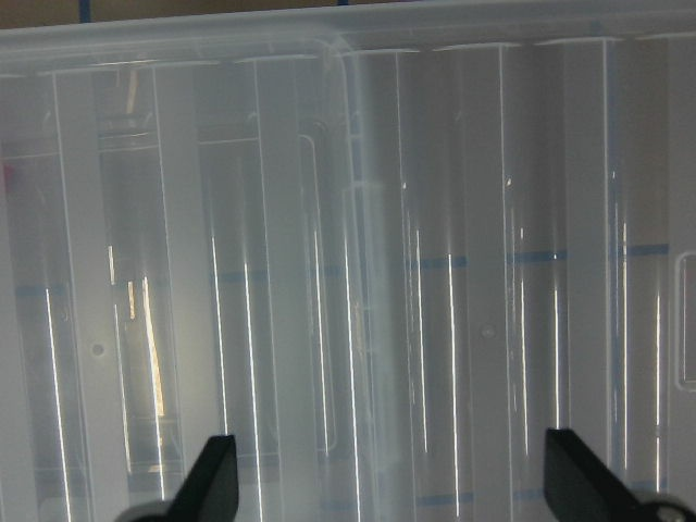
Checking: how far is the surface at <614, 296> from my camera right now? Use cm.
49.5 cm

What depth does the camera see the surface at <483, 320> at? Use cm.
49.6 cm

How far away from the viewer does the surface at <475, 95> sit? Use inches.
18.9 in

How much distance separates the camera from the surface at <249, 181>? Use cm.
48.0 cm

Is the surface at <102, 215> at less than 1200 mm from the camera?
yes

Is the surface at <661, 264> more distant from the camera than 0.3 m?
yes

